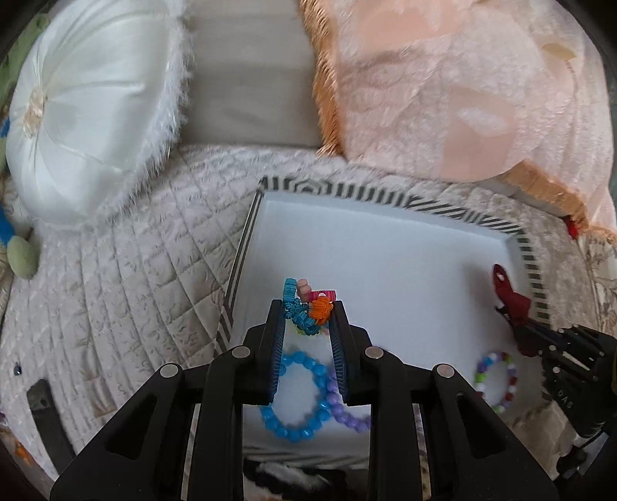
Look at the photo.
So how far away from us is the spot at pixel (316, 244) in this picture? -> 8.6 in.
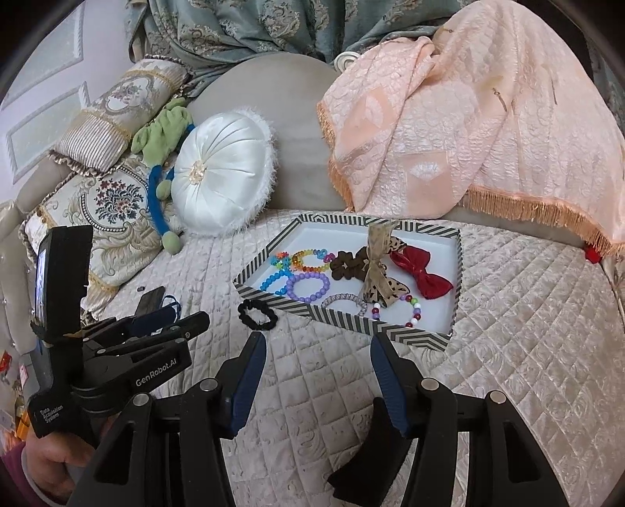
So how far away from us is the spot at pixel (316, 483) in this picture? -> 6.6 in.
